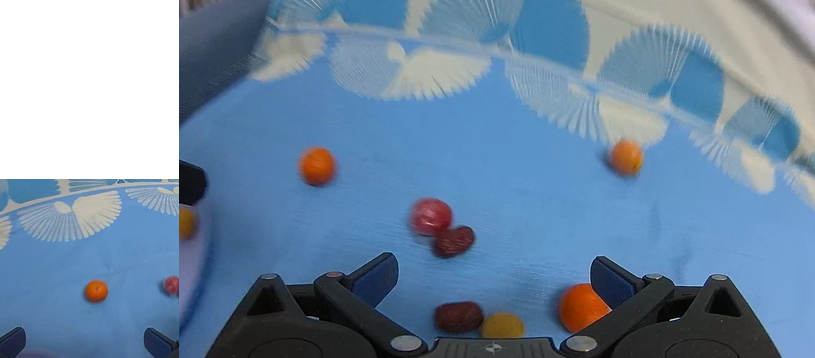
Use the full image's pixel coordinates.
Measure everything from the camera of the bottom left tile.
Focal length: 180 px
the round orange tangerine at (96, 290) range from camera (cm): 30.1
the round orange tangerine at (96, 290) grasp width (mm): 42
